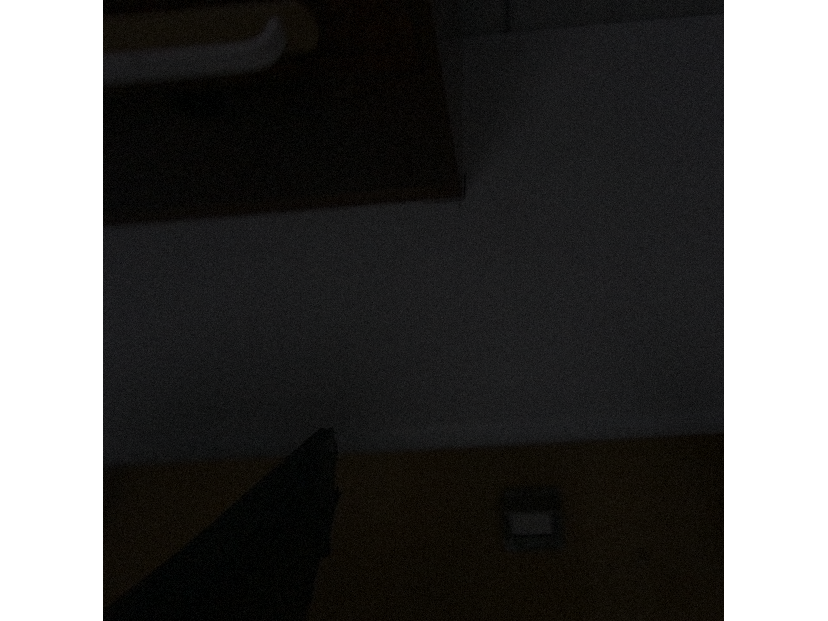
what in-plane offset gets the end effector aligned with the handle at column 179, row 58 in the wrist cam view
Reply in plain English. Needs 7.2 inches to the left and 2.0 inches up to point at the handle at column 179, row 58.
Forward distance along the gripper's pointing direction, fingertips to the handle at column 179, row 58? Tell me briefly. 9.9 inches along the approach axis.
